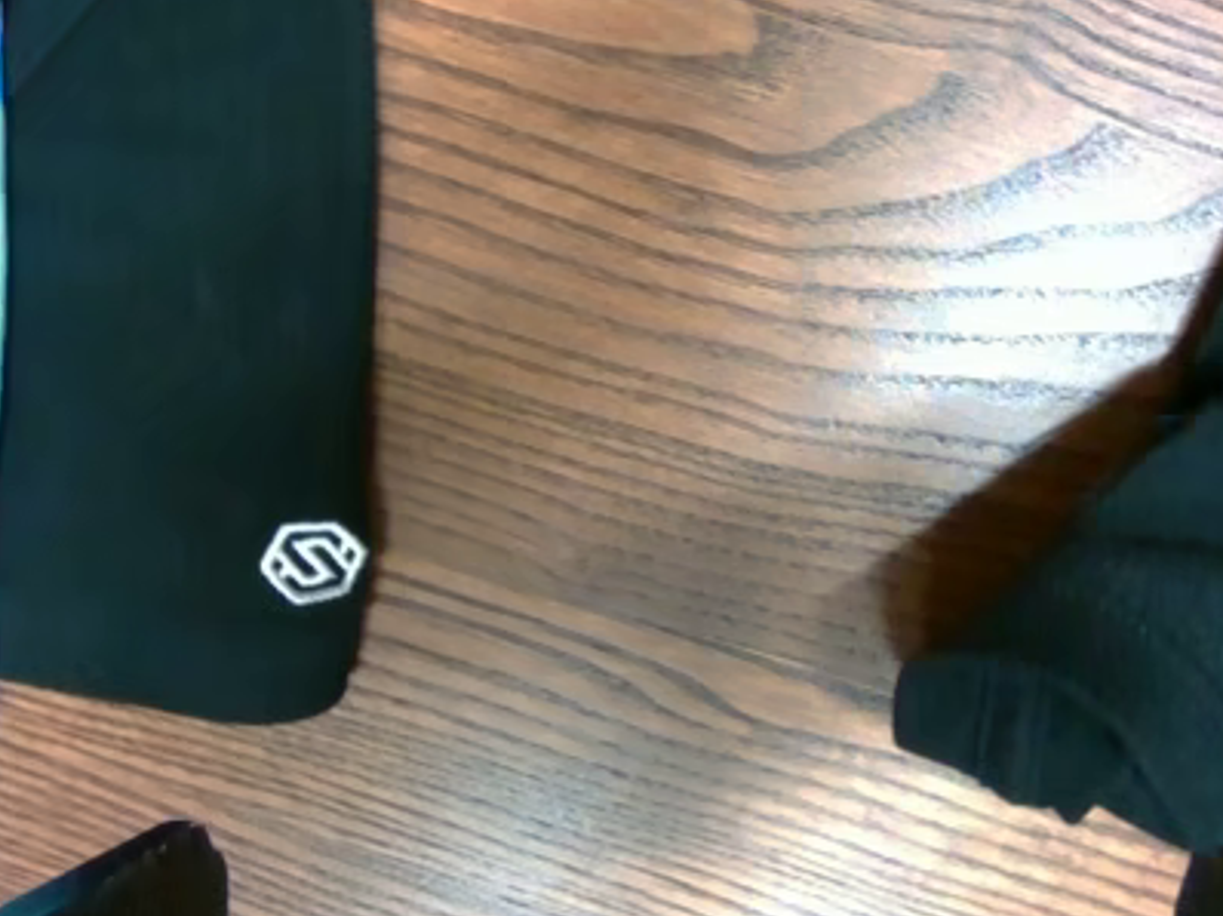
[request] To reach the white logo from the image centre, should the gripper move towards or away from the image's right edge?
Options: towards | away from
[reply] away from
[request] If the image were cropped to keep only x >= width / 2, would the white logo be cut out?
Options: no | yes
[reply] yes
